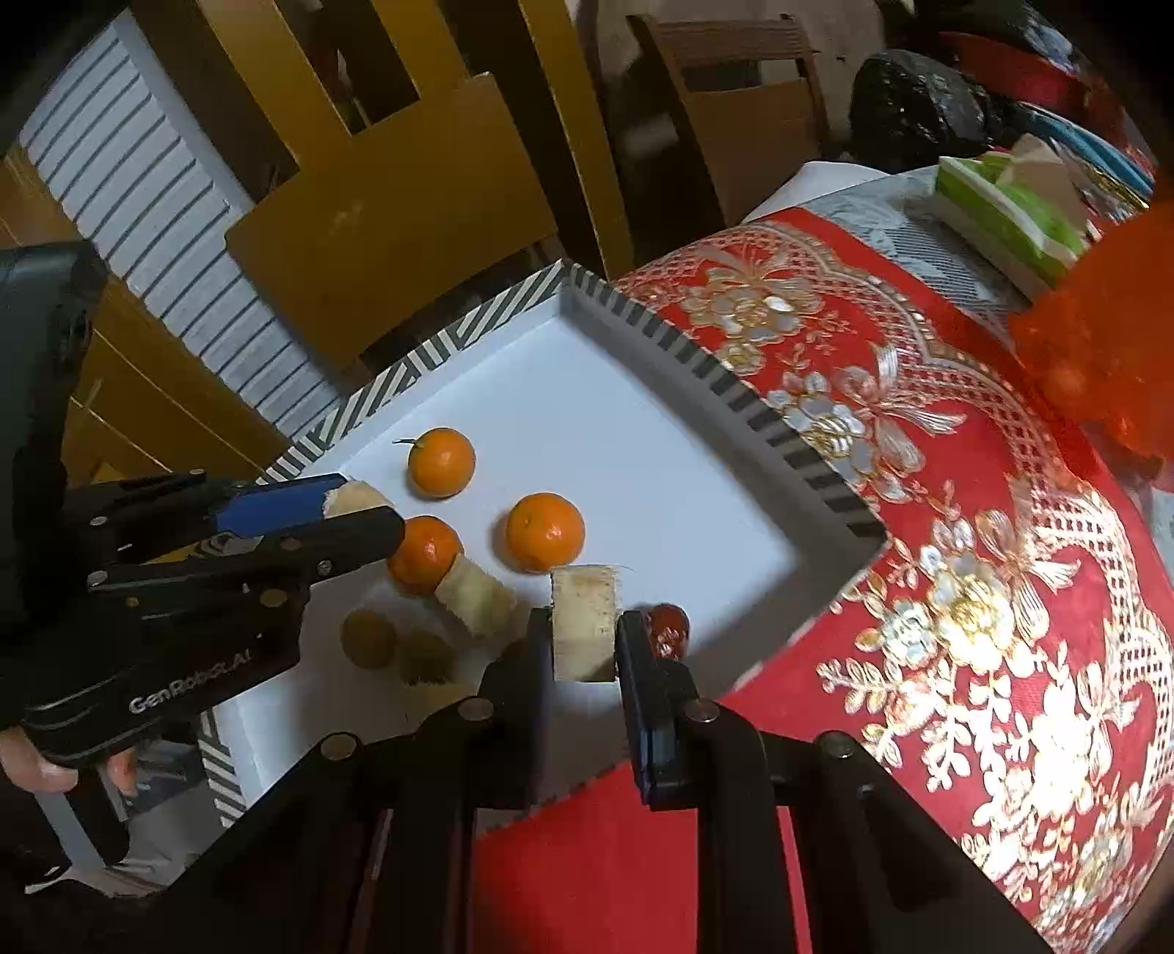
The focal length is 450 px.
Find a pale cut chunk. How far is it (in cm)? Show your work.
Position in the image: (585, 591)
Endpoints: (583, 565), (585, 681)
Apparent span = √((585 − 583)² + (681 − 565)²) = 116 px
Actual span ≈ 3.0 cm
Depth = focal length × actual span / apparent span = 450 × 3.0 / 116 = 11.6 cm
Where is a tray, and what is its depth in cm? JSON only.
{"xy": [577, 395], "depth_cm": 22.8}
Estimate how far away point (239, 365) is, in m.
0.492
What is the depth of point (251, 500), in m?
0.132
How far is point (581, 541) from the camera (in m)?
0.177
